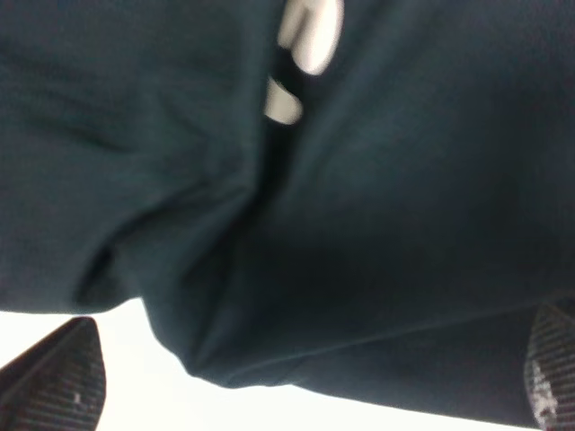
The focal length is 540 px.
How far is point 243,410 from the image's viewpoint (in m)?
0.185

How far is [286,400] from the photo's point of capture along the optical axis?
0.184m

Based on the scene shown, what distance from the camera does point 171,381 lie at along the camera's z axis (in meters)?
0.187

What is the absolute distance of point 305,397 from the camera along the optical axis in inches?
7.24

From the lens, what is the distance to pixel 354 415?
7.17 inches
